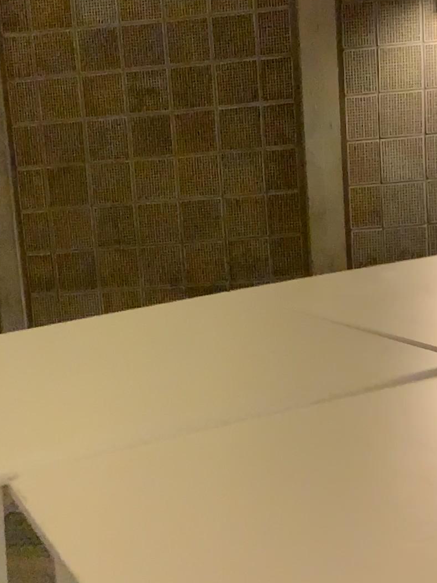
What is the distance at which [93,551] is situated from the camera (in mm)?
676

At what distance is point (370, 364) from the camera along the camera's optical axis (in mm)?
1106

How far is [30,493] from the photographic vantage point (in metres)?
0.81

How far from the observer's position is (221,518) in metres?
0.72

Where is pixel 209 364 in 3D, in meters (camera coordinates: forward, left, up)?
(1.15, 0.01, -0.10)

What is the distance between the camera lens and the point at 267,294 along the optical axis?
5.02 feet

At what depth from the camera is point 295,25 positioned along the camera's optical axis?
4834 mm

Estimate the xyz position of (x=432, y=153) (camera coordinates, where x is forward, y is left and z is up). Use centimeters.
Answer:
(505, -121, 78)

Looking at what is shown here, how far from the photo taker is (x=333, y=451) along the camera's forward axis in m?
0.85

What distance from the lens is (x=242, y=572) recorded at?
0.64 m

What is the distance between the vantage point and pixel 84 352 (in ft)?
4.17
